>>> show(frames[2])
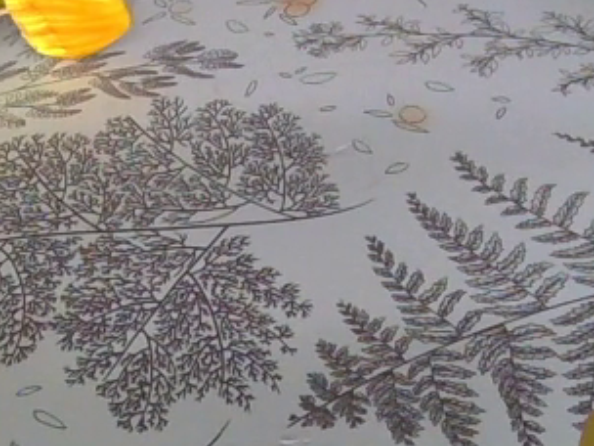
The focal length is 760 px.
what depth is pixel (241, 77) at 24.2 cm.
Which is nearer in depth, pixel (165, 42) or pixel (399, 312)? Pixel (399, 312).
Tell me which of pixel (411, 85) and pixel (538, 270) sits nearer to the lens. Pixel (538, 270).
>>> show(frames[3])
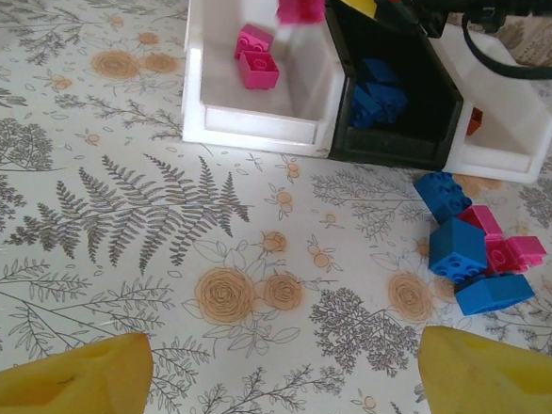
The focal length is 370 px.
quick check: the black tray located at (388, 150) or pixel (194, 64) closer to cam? Pixel (194, 64).
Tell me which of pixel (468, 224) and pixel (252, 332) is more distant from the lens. Pixel (468, 224).
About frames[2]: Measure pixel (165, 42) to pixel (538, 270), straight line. 13.9 cm.
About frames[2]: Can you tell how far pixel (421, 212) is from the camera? 20.7 cm.
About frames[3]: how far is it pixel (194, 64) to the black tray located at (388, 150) 17.8 cm.
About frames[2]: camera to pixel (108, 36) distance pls 23.8 cm.
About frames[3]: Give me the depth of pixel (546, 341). 30.4 cm.
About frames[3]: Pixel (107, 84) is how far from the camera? 32.1 cm.
